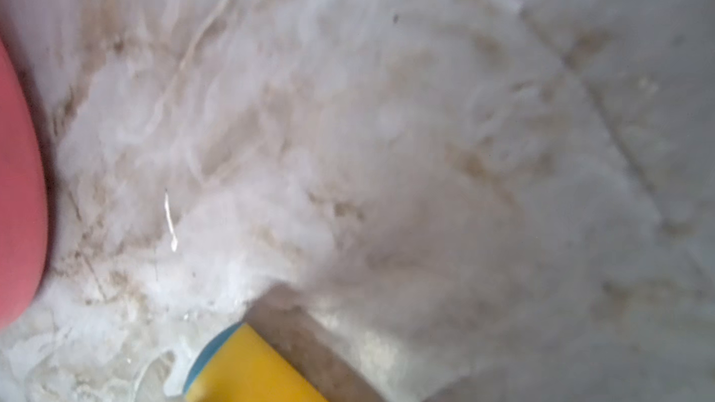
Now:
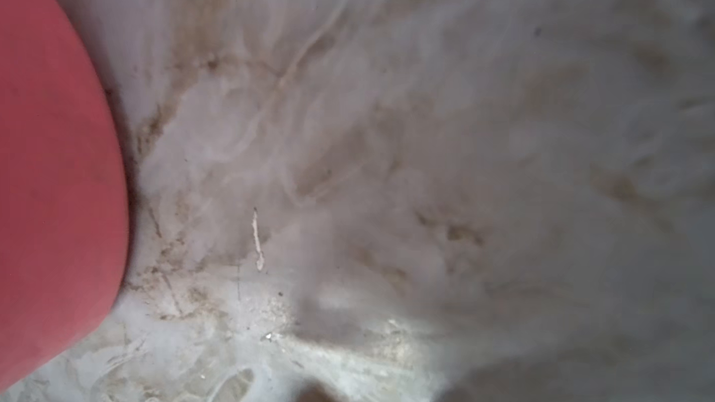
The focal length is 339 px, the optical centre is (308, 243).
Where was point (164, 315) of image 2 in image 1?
[89, 300]
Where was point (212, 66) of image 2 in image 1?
[118, 48]
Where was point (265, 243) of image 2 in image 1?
[177, 224]
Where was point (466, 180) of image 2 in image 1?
[347, 159]
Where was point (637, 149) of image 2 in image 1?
[481, 128]
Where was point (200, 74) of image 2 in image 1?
[107, 55]
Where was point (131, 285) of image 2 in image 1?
[55, 270]
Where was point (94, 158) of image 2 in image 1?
[2, 138]
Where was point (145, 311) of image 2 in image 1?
[71, 296]
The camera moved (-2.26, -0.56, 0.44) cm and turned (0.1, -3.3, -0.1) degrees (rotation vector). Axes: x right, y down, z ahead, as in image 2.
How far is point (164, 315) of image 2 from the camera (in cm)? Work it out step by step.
Match in image 1: (89, 300)
Lens distortion: small
Corrected for the turn = (89, 300) rotated by (-0.1, 3.3, 0.1) degrees = (116, 298)
Shift in x = 116 - 164 = -48 px
Pixels from centre = 116 - 308 = -192 px
Depth = (focal length · move right - pixels from centre · move ahead) / shift = (339 · (-2.26) - (-192) · 0.44) / (-48) = (-766.14 - (-84.48)) / (-48) = -681.66 / (-48) = 14.2 cm
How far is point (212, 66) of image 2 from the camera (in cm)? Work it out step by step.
Match in image 1: (118, 48)
Lens distortion: small, but non-square pixels can throw off triangulation
Depth ≈ 10.0 cm
